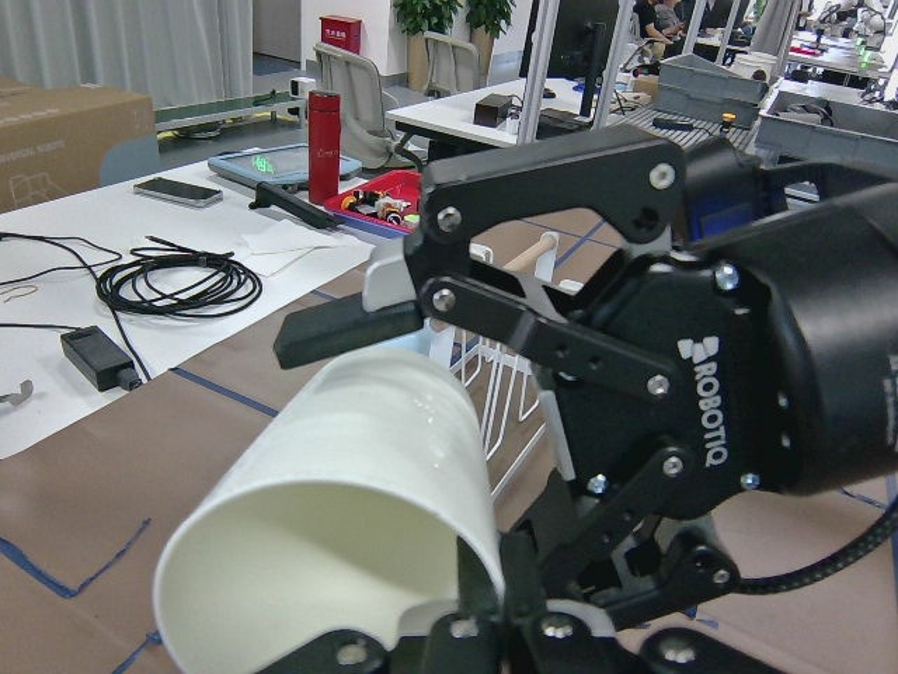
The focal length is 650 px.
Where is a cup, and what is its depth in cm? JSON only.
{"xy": [331, 525], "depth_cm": 19.5}
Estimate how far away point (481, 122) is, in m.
2.137
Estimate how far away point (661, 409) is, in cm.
16.9
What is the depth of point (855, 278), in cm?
14.6
